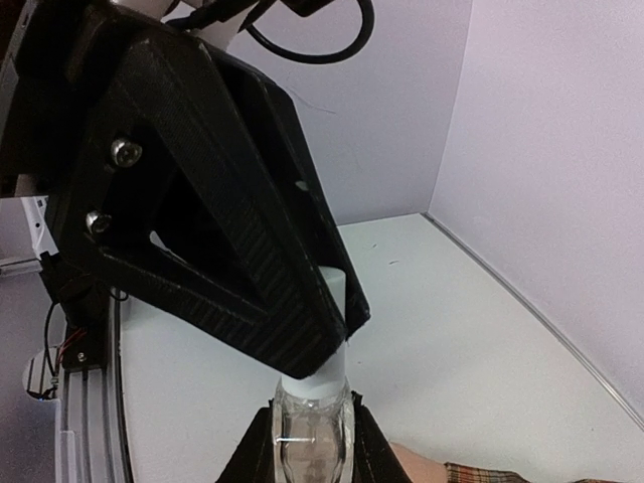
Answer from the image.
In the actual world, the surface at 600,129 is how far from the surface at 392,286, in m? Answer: 0.485 m.
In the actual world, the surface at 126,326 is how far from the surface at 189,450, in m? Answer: 0.234 m.
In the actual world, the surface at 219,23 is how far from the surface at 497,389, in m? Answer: 0.546 m.
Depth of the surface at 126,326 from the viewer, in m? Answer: 0.479 m.
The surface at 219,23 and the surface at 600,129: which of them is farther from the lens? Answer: The surface at 600,129.
